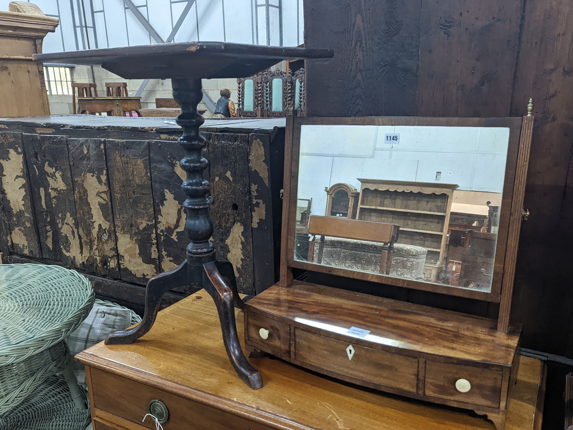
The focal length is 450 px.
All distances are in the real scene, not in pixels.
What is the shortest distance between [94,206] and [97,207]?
2 centimetres

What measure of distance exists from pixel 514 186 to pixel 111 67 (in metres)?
0.95

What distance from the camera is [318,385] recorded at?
104 cm

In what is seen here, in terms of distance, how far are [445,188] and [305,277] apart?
0.56 metres

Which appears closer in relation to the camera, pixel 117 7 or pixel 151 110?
pixel 151 110

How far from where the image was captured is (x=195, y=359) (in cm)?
116

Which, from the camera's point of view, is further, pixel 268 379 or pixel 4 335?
pixel 4 335

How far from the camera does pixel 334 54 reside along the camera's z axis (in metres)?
1.16

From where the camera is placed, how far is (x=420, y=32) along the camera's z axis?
3.53ft

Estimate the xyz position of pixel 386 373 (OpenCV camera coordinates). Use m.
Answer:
(0.20, 0.33, 0.92)

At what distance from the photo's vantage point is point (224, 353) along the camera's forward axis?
119 cm

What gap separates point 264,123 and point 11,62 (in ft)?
5.81

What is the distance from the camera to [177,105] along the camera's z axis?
640 centimetres

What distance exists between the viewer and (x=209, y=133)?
4.80 ft

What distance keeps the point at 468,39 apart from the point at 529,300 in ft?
2.13

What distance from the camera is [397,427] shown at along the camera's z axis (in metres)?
0.89

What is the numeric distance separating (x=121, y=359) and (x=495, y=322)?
93 cm

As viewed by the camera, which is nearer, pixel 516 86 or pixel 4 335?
pixel 516 86

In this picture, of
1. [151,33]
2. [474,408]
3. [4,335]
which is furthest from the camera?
[151,33]

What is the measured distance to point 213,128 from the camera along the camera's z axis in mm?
1468

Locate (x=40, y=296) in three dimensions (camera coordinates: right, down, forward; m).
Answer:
(-0.84, 0.28, 1.53)

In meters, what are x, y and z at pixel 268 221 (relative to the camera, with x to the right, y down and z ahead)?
(-0.06, 0.02, 1.41)

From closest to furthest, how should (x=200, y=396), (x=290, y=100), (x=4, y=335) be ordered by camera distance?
(x=200, y=396) → (x=4, y=335) → (x=290, y=100)
